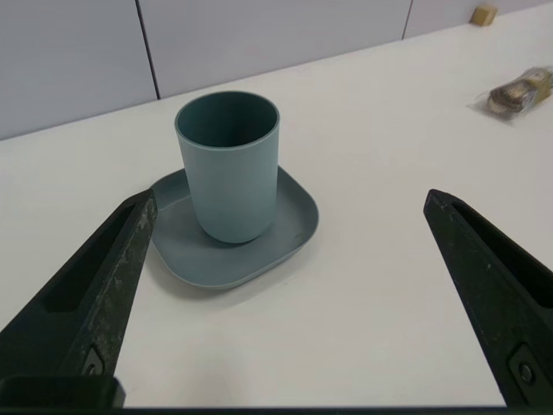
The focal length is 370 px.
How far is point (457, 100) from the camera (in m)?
0.469
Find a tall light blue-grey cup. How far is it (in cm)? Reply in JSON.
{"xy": [227, 121], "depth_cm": 29.6}
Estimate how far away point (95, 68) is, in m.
0.423
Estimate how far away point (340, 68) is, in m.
0.533
